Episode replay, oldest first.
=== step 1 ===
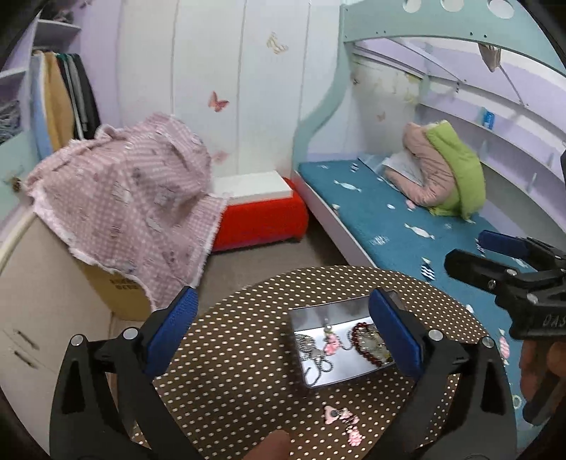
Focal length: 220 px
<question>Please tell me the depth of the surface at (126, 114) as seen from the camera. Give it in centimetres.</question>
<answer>89.2</answer>
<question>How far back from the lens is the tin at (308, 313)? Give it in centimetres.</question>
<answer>23.8</answer>
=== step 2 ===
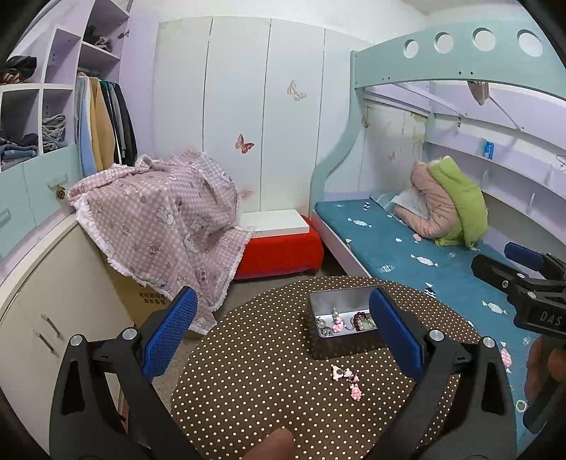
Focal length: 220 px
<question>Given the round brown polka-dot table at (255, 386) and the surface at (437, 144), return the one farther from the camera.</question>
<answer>surface at (437, 144)</answer>
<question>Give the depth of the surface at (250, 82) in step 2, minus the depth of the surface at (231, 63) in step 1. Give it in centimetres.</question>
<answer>21.5</answer>
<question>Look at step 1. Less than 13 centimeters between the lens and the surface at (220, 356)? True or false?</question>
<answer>False</answer>
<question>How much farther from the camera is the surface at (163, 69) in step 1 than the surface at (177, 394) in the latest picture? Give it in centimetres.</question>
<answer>62.0</answer>
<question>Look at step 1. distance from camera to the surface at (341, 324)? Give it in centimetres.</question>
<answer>27.7</answer>
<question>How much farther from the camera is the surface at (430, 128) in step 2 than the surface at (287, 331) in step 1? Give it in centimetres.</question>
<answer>126.4</answer>
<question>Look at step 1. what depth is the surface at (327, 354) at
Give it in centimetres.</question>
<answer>24.1</answer>
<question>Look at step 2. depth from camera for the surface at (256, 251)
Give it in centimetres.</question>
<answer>131.4</answer>
